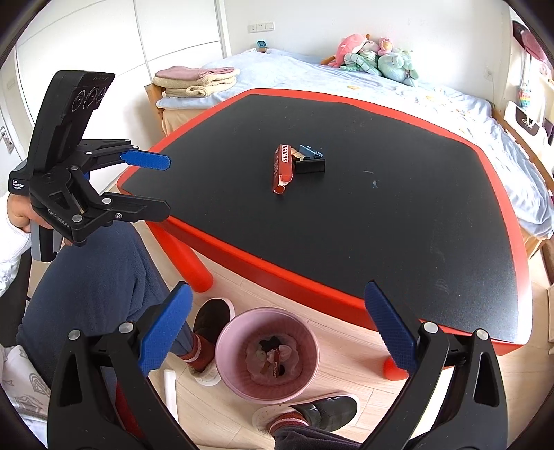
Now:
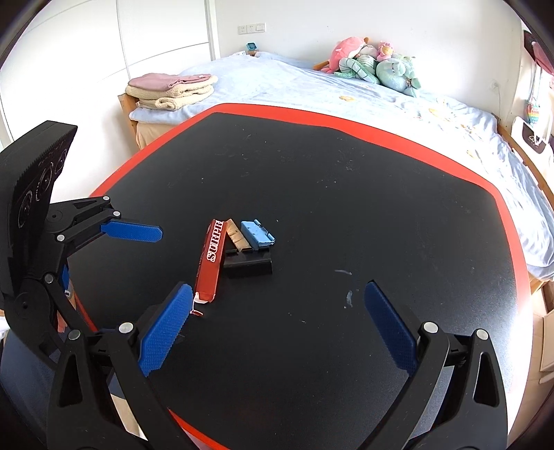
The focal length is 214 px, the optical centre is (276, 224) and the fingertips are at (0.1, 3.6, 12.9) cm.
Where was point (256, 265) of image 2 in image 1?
[316, 162]
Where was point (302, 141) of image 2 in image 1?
[327, 111]
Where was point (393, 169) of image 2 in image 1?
[395, 128]
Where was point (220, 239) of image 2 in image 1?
[288, 152]
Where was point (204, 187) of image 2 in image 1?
[262, 134]
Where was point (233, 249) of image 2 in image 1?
[297, 158]
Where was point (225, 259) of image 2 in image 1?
[295, 160]
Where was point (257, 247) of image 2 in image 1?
[313, 157]
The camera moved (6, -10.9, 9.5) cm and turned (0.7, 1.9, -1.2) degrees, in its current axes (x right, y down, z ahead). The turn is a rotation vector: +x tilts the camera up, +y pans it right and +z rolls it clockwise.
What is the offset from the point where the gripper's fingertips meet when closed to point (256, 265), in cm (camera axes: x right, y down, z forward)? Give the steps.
In image 1: (316, 162)
Lens distortion: small
With the camera's turn undone = (316, 162) rotated by (-0.7, -1.9, 1.2) degrees = (310, 166)
Disparity in y = 166 − 265 = -99 px
Pixels from centre = 166 − 224 = -58 px
Depth = (focal length × move down − pixels from centre × move ahead) / disparity = (214 × (-10.9) − (-58) × 9.5) / (-99) = (-2332.6 − (-551)) / (-99) = -1781.6 / (-99) = 18.0 cm
Right of the camera = (x − centre x) × depth / focal length = (256 − 276) × 18.0 / 214 = -1.7 cm
Down from the camera = (y − centre y) × depth / focal length = (265 − 224) × 18.0 / 214 = 3.4 cm
From the fingertips = (right, down, depth) − fingertips = (-1.7, 3.4, 18.0) − (0.1, 3.6, 12.9) = (-1.8, -0.2, 5.1) cm
Between the fingers? no
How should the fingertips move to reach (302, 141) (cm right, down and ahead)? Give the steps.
In image 1: (327, 111)
Lens distortion: too large to triangulate
Depth by eye ≈ 32.8 cm
Right of the camera ≈ 4.2 cm
Down from the camera ≈ -13.4 cm
From the fingertips = (right, down, depth) − fingertips = (4.2, -13.4, 32.8) − (0.1, 3.6, 12.9) = (4.1, -17.0, 19.9) cm
Between the fingers? no
